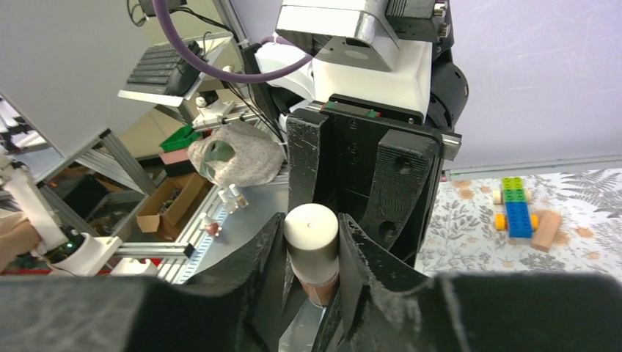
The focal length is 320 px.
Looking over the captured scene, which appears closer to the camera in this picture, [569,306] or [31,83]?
[569,306]

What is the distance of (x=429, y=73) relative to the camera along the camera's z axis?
143 millimetres

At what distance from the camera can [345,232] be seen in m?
0.114

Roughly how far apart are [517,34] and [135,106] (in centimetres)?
226.7

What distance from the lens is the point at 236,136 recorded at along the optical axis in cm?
85.2

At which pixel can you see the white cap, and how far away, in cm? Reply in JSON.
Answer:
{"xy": [311, 231], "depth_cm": 12.9}

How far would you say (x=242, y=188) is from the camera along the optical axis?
3.044 feet

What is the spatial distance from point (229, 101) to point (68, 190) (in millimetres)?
1726

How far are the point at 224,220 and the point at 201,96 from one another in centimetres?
70.3

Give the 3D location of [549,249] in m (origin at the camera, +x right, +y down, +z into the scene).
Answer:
(0.379, 0.113, 0.504)

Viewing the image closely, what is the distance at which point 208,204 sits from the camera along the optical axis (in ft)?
3.028

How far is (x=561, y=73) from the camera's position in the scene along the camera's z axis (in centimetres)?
58.4

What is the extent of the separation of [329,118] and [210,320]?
4.72 inches

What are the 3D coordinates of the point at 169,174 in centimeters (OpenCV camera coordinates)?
(-109.3, -4.1, 239.6)

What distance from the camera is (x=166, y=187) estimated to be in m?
2.294

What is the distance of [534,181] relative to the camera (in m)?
0.617

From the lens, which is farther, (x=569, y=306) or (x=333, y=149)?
(x=333, y=149)

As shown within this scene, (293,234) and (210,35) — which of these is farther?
(210,35)
